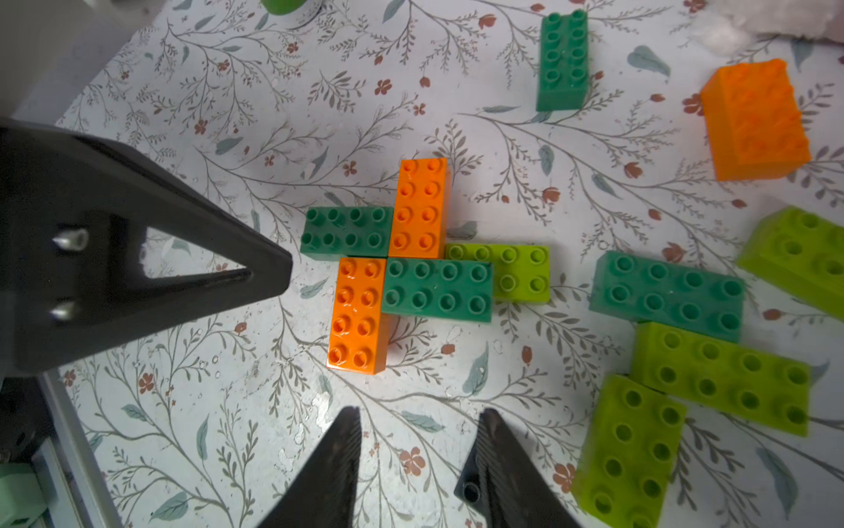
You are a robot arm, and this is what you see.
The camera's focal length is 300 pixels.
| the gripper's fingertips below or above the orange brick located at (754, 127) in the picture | below |
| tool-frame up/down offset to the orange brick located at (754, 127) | 0.075 m up |
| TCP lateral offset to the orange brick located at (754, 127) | 0.192 m to the right |
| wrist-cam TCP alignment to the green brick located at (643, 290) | 0.122 m to the right and 0.001 m up |
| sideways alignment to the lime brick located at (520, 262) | 0.061 m to the right |
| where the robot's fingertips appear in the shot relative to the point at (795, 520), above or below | above |
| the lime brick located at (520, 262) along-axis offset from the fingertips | 0.098 m |
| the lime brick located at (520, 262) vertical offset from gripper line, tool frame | 0.005 m up |
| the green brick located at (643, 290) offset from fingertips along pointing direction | 0.076 m |
